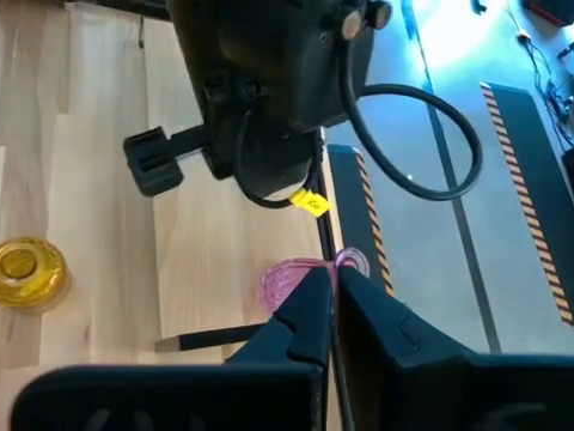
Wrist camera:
**Between pixel (4, 104) and pixel (496, 289), which is at greater depth?
(A) pixel (4, 104) (B) pixel (496, 289)**
(B)

**What is the direct line distance between pixel (496, 289) and pixel (86, 92)?
(A) 16 inches (B) 35 inches (C) 76 inches**
(C)

**Which is more close to camera, pixel (379, 357) or pixel (86, 92)?
(A) pixel (379, 357) (B) pixel (86, 92)**
(A)

**Range to pixel (165, 41)?
(A) 20 inches (B) 11 inches (C) 35 inches**
(A)

